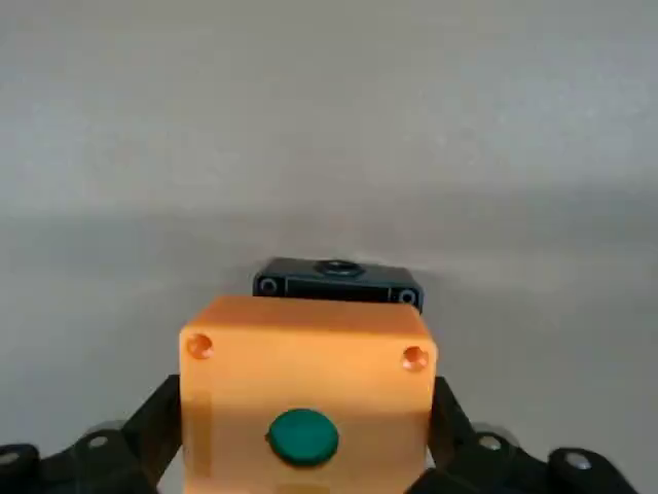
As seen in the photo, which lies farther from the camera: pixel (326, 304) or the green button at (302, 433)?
Looks like pixel (326, 304).
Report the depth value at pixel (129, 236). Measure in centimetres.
Estimated at 19.2 centimeters.
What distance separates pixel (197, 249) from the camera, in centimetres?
Close to 19.2 centimeters.
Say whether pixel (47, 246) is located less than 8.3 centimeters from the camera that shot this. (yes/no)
No
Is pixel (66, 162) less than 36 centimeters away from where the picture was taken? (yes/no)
Yes
